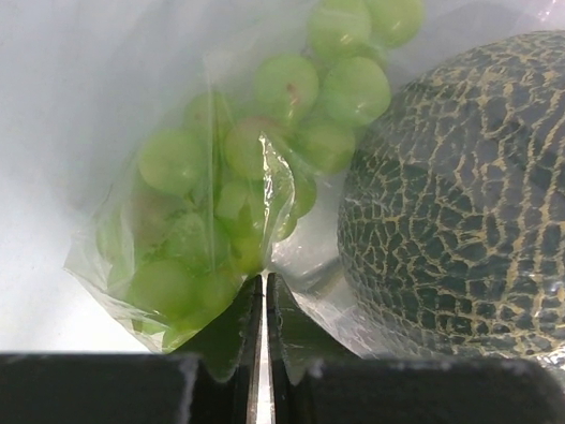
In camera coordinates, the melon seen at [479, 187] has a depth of 9.6 cm.
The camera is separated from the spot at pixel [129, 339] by 17.2 cm.
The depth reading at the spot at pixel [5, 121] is 11.4 cm.
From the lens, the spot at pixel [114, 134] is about 12.7 cm away.
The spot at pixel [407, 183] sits 10.9 cm from the camera.
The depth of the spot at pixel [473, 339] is 9.4 cm.
